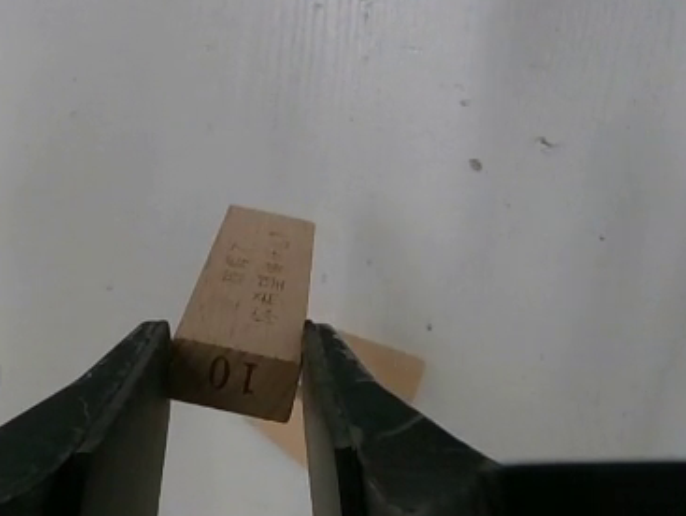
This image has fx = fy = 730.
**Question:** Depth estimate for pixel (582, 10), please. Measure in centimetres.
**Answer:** around 28 centimetres

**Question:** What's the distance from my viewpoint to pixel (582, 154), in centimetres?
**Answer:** around 29 centimetres

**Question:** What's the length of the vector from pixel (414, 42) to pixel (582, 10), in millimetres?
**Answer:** around 61 millimetres

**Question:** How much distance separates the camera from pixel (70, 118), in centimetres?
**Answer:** around 32 centimetres

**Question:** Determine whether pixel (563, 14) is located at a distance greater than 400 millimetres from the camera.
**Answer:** no

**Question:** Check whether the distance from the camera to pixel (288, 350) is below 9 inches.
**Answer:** yes

